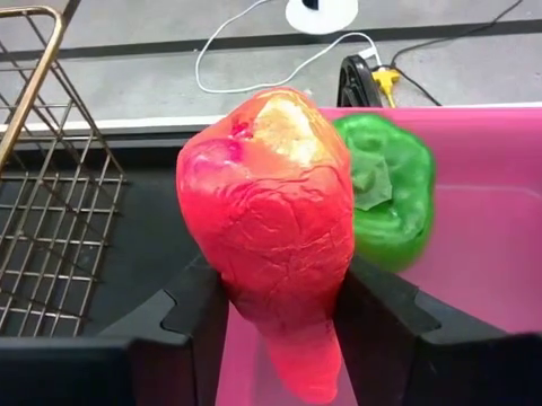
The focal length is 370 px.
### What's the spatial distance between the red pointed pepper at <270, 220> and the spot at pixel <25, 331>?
24.1 cm

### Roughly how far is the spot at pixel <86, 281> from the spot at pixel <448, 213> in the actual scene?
24.2 cm

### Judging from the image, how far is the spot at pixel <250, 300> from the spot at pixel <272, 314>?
0.8 cm

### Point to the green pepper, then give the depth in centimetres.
<386, 185>, 16.5 cm

